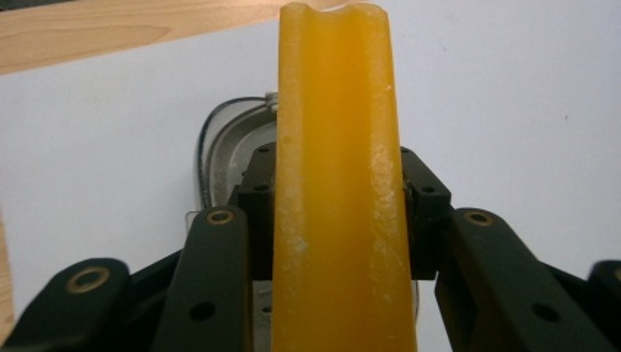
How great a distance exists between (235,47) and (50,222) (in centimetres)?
14.2

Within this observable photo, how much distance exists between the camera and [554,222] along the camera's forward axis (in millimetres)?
202

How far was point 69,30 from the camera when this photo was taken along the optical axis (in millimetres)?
196

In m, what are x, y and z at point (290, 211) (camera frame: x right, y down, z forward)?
(-0.004, 0.009, 0.075)

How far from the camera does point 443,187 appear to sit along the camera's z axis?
0.084 meters

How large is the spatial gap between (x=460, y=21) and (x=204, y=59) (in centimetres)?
19.0

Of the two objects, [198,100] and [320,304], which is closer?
[320,304]

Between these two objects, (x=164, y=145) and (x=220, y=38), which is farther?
(x=220, y=38)

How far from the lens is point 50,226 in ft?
0.523

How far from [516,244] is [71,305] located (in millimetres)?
85

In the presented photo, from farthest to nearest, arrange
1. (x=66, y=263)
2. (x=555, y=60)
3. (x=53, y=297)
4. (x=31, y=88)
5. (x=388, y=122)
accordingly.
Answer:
(x=555, y=60), (x=31, y=88), (x=66, y=263), (x=388, y=122), (x=53, y=297)

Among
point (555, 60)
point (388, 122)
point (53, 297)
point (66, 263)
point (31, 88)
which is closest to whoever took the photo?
point (53, 297)

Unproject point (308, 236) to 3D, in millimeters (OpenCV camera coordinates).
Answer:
(0, 14, 73)

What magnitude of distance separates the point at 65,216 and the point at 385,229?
0.554 feet

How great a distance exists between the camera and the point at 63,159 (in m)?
0.169

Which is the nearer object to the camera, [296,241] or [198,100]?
[296,241]

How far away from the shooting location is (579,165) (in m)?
0.216

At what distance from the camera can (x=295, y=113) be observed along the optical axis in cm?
8.1

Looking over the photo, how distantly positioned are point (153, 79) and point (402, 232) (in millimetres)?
178

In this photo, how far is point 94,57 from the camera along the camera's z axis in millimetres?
187

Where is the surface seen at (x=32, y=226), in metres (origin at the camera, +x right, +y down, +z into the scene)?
(-0.139, 0.026, 0.158)

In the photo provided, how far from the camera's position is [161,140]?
0.590 ft

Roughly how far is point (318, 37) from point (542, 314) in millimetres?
79
